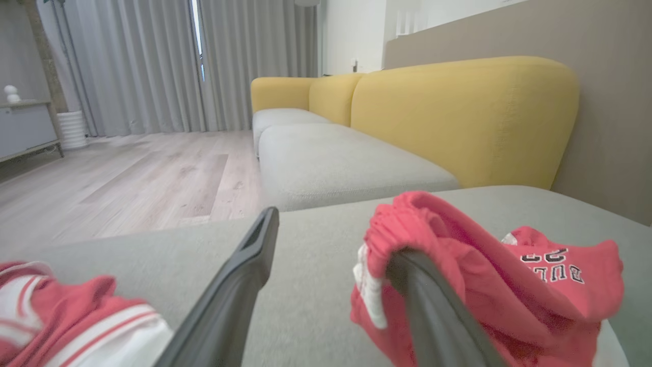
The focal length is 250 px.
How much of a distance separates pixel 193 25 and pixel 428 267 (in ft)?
12.843

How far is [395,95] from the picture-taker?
1.146m

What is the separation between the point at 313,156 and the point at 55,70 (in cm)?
310.1

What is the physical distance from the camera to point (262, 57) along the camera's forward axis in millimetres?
3278

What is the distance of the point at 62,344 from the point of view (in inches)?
6.15

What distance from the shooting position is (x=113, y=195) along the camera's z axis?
1.406 metres

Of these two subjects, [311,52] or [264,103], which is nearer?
[264,103]

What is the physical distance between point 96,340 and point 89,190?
183.8cm

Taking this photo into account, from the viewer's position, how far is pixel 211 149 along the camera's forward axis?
8.092 feet

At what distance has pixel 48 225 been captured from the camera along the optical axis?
3.589 ft

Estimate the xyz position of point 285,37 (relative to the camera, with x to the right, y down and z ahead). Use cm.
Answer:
(-54.1, -209.4, 327.1)

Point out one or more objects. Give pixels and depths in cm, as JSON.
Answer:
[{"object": "jersey", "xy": [76, 315], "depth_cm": 17.3}, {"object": "garment", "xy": [484, 285], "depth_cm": 12.1}]

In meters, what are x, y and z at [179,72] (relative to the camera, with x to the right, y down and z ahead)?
(-1.857, -1.546, 3.086)

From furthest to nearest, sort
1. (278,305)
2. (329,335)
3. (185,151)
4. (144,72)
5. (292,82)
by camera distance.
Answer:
(144,72)
(292,82)
(185,151)
(278,305)
(329,335)

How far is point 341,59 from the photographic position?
2591 mm

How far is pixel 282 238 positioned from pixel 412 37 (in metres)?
1.619

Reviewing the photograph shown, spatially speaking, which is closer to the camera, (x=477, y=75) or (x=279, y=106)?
(x=477, y=75)

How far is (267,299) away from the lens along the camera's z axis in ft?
0.799
